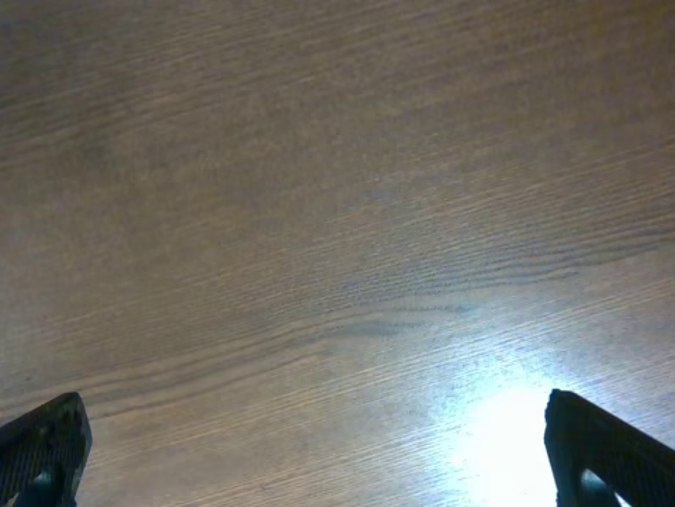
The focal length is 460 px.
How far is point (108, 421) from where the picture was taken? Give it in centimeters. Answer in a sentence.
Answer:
The distance from the camera to point (108, 421) comes out to 28.0 cm.
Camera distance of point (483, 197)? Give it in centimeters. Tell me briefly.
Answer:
From the lens, point (483, 197) is about 30.0 cm away.
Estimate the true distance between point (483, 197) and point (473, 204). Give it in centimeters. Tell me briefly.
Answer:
The distance separating point (483, 197) and point (473, 204) is roughly 0.8 cm.
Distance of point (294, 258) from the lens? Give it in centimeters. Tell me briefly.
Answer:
Looking through the camera, point (294, 258) is about 28.7 cm away.
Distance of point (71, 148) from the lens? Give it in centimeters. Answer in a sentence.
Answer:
Seen from the camera, point (71, 148) lies at a depth of 26.5 cm.
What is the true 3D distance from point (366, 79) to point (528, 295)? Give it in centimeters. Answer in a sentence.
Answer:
In the real scene, point (366, 79) and point (528, 295) are separated by 17.4 cm, point to point.
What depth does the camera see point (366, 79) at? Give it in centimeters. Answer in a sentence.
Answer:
From where the picture was taken, point (366, 79) is about 28.5 cm away.
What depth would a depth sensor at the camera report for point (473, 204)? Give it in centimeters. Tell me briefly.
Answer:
In camera coordinates, point (473, 204) has a depth of 29.9 cm.
